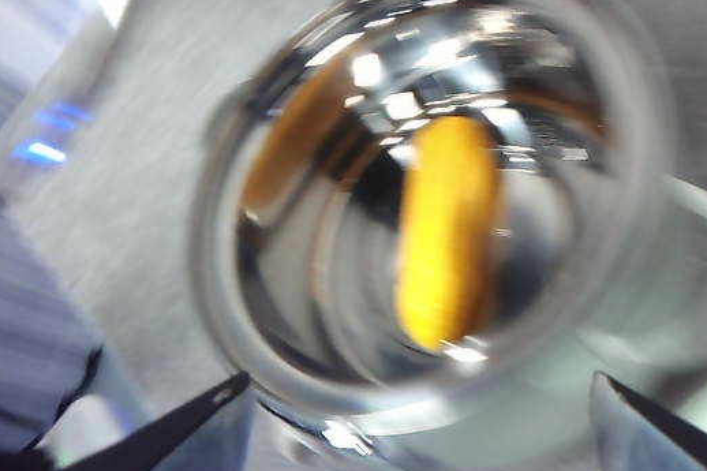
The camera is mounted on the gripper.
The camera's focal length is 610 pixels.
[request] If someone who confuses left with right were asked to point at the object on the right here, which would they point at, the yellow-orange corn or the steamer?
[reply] the steamer
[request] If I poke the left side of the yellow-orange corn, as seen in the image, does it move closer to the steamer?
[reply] no
